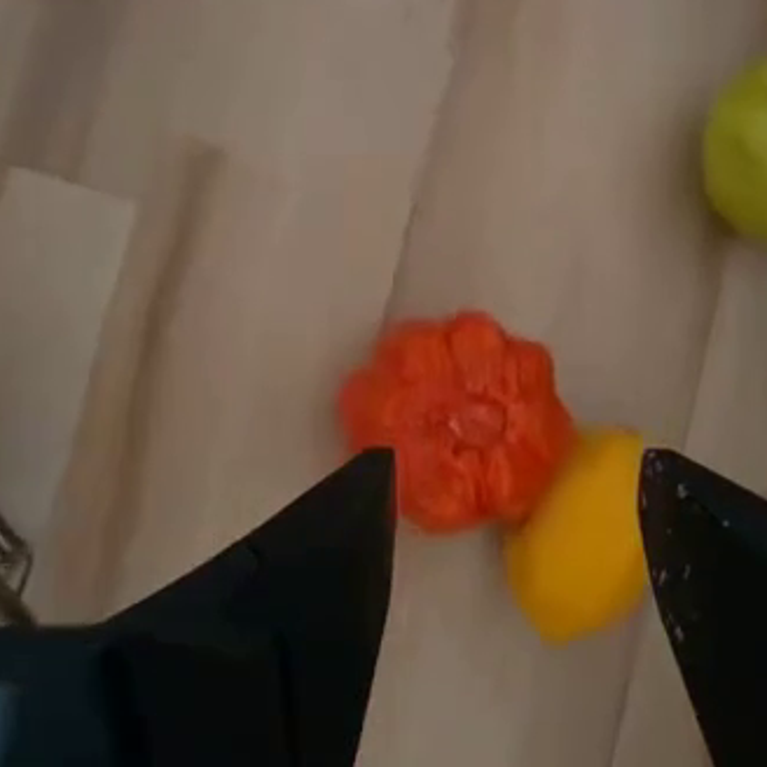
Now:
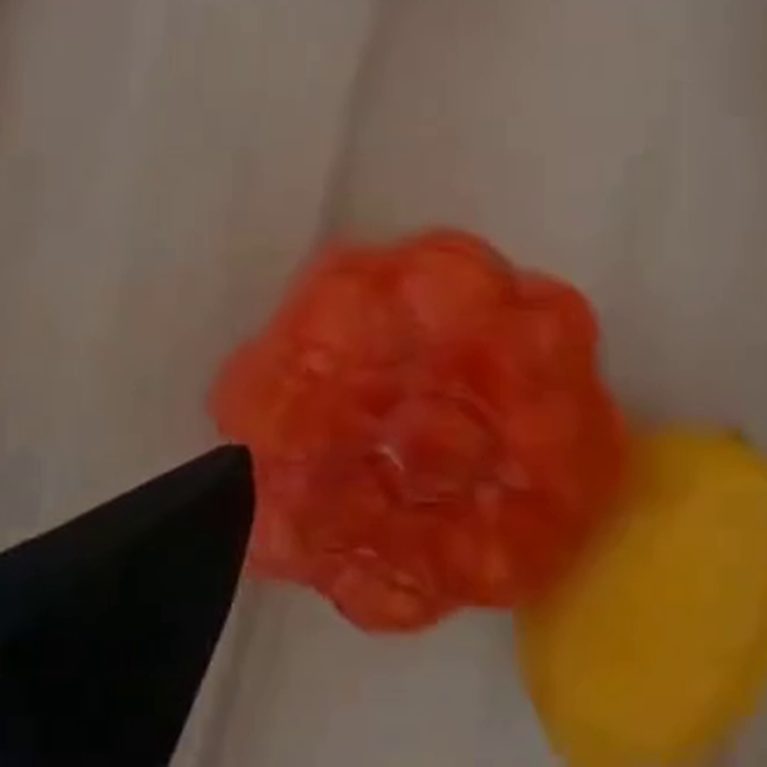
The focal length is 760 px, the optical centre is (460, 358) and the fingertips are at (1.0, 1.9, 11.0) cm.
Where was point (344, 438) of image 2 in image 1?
[425, 419]
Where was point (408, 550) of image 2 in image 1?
[461, 477]
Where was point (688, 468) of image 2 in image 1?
[604, 444]
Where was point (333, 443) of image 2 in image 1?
[419, 421]
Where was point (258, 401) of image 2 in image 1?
[379, 400]
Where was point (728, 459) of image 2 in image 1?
[624, 442]
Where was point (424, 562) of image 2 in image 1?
[470, 483]
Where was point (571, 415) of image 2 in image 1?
[541, 412]
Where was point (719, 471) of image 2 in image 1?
[620, 447]
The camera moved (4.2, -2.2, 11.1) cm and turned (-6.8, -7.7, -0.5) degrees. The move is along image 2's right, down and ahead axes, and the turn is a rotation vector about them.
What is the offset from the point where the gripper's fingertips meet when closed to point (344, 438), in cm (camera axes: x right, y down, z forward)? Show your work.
In image 1: (425, 419)
Lens distortion: small
Without the rotation = (425, 419) rotated by (6.8, 7.7, 0.5) degrees = (527, 329)
Parallax in x = 527 - 344 = 183 px
Pixels from centre = 527 - 460 = 67 px
Depth = (focal length * move right - pixels from centre * move ahead) / parallax = (760 * 4.2 - 67 * 11.1) / 183 = (3192 - 743.7) / 183 = 2448.3 / 183 = 13.4 cm
Right of the camera = (x - centre x) * depth / focal length = (344 - 460) * 13.4 / 760 = -2.0 cm
Down from the camera = (y - centre y) * depth / focal length = (438 - 358) * 13.4 / 760 = 1.4 cm
Offset = (right, down, depth) - fingertips = (-2.0, 1.4, 13.4) - (1.0, 1.9, 11.0) = (-3.0, -0.5, 2.4) cm
Is that point where the fingertips would close? no
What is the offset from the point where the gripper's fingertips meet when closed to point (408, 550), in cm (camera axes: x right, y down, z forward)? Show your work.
In image 1: (461, 477)
Lens distortion: small
Without the rotation = (461, 477) rotated by (6.8, 7.7, 0.5) degrees = (563, 387)
Parallax in y = 387 - 550 = -163 px
Pixels from centre = 387 - 358 = 29 px
Depth = (focal length * move down - pixels from centre * move ahead) / parallax = (760 * (-2.2) - 29 * 11.1) / (-163) = (-1672 - 321.9) / (-163) = -1993.9 / (-163) = 12.2 cm
Right of the camera = (x - centre x) * depth / focal length = (408 - 460) * 12.2 / 760 = -0.8 cm
Down from the camera = (y - centre y) * depth / focal length = (550 - 358) * 12.2 / 760 = 3.1 cm
Offset = (right, down, depth) - fingertips = (-0.8, 3.1, 12.2) - (1.0, 1.9, 11.0) = (-1.8, 1.2, 1.2) cm
Is that point where the fingertips would close? maybe
